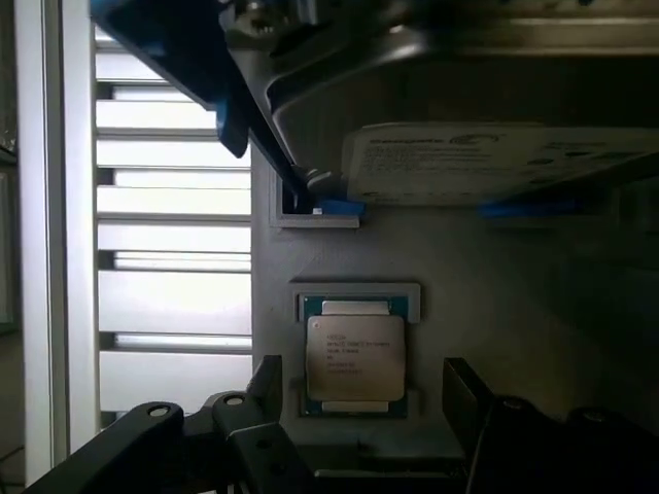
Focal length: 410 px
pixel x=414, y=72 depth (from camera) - 4.4 cm
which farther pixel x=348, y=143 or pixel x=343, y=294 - pixel x=343, y=294
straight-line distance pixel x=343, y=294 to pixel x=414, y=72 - 13.9 cm
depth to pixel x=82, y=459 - 7.6 cm
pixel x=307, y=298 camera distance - 17.7 cm
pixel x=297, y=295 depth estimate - 17.6 cm
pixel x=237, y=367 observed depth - 19.5 cm
